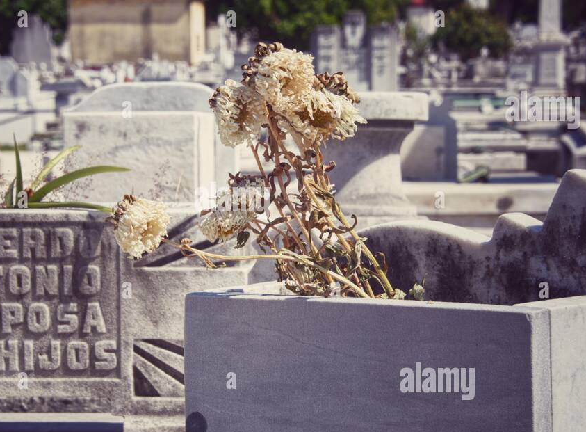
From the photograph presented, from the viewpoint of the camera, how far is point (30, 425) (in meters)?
5.38

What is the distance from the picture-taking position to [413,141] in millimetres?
11152

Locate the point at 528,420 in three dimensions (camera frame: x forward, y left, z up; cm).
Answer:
(263, -60, -52)

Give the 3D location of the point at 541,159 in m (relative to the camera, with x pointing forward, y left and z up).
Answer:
(16.13, -3.85, 0.87)

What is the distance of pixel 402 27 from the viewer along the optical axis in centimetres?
5262

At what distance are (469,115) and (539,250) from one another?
19171 mm

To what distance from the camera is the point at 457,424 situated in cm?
273

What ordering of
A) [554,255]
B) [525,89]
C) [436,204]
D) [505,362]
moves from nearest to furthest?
1. [505,362]
2. [554,255]
3. [436,204]
4. [525,89]

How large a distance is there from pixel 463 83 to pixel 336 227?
3570cm

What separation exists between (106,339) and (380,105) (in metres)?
2.31

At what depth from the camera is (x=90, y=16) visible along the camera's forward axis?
41.5m

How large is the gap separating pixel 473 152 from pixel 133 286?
12692 millimetres

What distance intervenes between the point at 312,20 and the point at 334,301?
146ft

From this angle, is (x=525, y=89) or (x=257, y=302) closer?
(x=257, y=302)

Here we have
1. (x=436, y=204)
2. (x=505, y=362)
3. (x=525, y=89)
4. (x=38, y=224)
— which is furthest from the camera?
(x=525, y=89)

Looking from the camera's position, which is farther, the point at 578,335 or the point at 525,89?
the point at 525,89

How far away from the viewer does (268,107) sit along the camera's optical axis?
9.86ft

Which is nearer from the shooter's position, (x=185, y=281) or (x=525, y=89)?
(x=185, y=281)

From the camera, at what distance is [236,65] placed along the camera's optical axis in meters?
29.7

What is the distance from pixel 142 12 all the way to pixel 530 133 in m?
25.6

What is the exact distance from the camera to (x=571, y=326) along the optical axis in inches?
108

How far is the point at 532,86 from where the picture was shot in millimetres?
33625

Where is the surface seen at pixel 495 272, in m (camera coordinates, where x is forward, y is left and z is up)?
(3.37, -0.66, -0.18)
